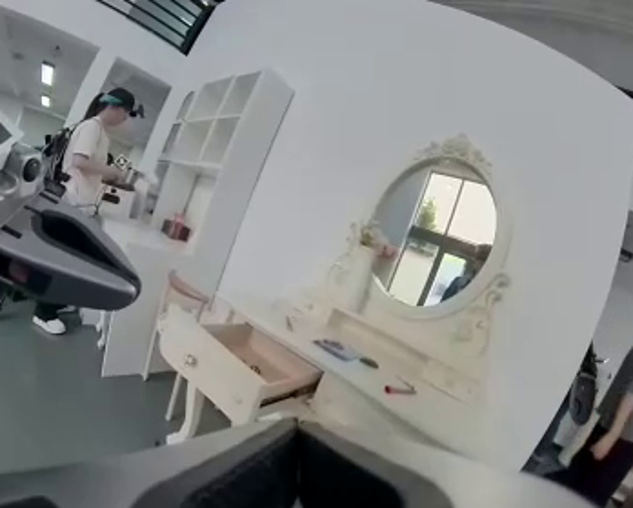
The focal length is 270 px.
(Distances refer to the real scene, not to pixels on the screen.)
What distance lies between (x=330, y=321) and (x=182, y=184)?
4.879ft

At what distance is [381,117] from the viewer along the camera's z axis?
1.192 meters

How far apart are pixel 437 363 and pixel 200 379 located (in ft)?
2.195

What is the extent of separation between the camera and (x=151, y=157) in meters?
2.615

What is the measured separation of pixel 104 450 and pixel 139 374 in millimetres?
601

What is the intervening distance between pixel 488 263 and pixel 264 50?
7.057 feet

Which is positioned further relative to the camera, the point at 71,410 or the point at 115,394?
the point at 115,394

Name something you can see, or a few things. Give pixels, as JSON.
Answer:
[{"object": "drawer", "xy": [255, 361]}]

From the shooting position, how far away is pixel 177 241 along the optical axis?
1.608m

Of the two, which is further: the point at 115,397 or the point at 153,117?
the point at 153,117

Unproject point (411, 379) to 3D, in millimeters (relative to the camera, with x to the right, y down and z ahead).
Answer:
(283, 360, 726)

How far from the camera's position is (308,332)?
82.0cm

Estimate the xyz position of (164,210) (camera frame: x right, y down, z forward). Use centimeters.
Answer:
(-105.0, -32.6, 176.9)

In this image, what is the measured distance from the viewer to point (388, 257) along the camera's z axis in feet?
3.487

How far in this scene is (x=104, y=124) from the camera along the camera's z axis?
128.6 centimetres

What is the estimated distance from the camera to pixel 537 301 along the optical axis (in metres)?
0.740

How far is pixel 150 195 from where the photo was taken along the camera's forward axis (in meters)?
1.845

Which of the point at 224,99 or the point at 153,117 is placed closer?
the point at 224,99
